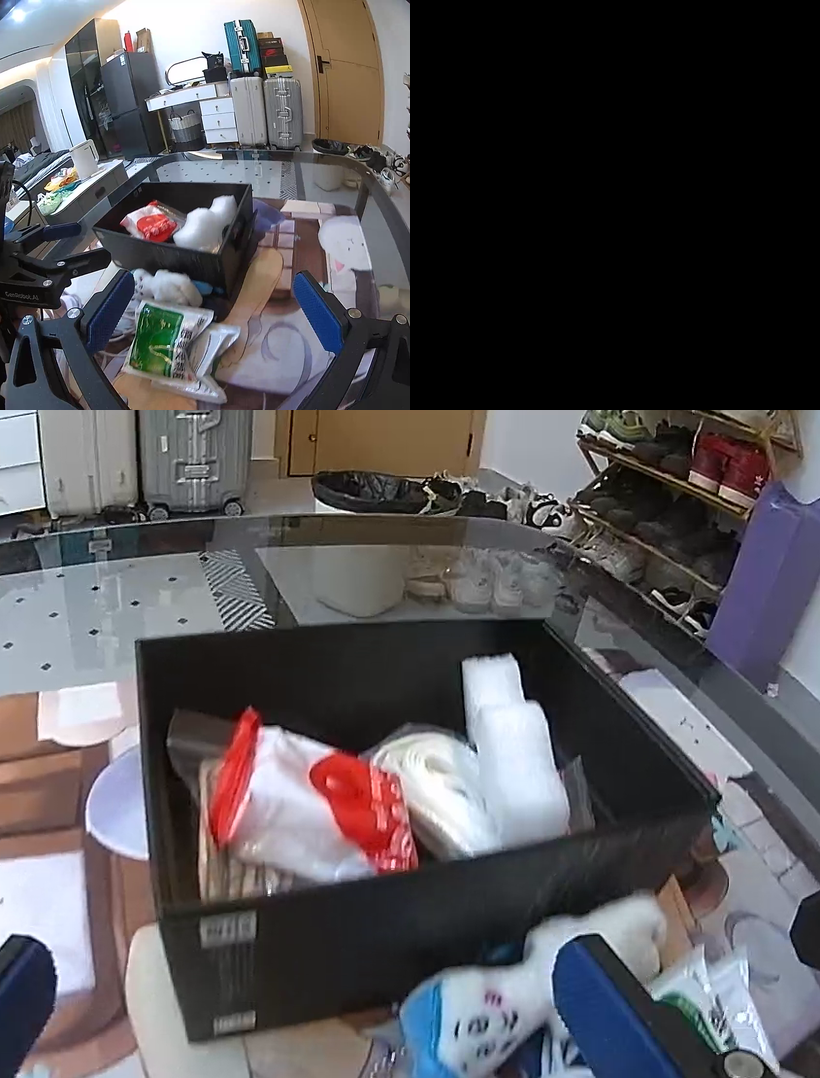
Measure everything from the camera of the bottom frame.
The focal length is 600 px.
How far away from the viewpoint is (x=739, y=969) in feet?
0.63

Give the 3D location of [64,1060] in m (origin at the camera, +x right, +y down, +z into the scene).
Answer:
(-0.102, 0.097, 0.140)

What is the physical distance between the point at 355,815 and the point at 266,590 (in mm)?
294

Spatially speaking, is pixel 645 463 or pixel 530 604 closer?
pixel 530 604

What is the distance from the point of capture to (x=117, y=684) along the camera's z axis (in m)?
0.29

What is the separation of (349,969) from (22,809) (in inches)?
6.34

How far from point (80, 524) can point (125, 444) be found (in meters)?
0.29

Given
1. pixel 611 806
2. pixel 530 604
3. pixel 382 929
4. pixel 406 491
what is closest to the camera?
pixel 382 929

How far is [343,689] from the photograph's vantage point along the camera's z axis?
241mm

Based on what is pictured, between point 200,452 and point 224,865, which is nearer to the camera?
point 224,865

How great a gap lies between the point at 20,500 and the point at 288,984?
1893mm

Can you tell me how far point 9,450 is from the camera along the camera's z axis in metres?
1.31

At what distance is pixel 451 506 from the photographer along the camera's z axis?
1936 mm

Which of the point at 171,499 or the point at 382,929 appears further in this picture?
the point at 171,499

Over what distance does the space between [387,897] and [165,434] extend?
71.20 inches

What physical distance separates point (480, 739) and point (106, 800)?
6.10 inches

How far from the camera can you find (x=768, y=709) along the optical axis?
0.43m

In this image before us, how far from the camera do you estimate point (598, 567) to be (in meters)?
0.60

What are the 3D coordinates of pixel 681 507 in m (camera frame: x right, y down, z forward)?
(0.833, -0.695, 1.557)

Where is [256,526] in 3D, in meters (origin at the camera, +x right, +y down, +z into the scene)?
(-0.140, -0.209, 0.529)

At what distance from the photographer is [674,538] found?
1481mm

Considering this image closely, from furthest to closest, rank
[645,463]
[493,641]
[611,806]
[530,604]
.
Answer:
[645,463]
[530,604]
[493,641]
[611,806]

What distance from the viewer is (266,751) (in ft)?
0.58
